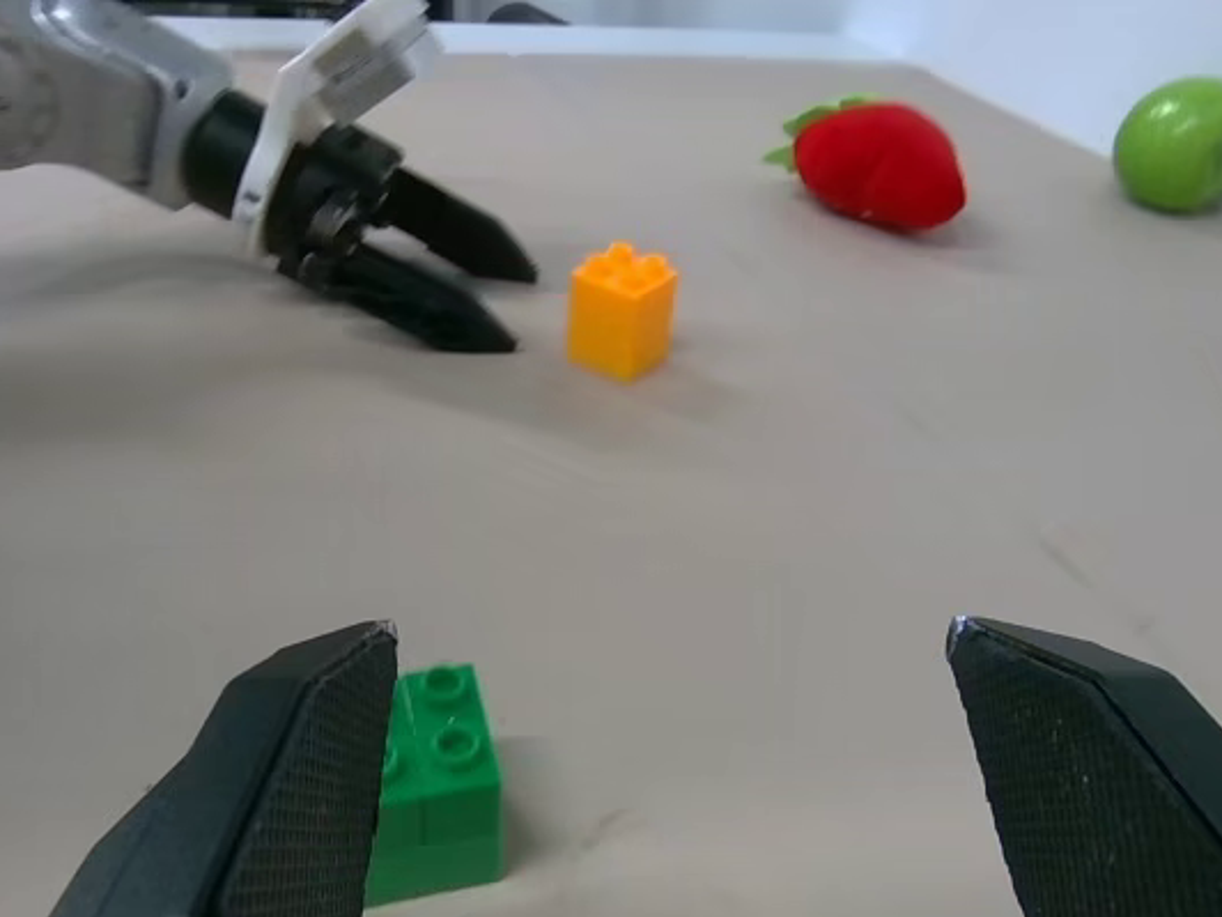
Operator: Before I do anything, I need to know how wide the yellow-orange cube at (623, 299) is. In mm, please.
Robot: approx. 40 mm
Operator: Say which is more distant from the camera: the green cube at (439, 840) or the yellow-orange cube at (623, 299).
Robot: the yellow-orange cube
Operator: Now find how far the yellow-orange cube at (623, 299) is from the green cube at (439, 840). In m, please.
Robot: approx. 0.223 m
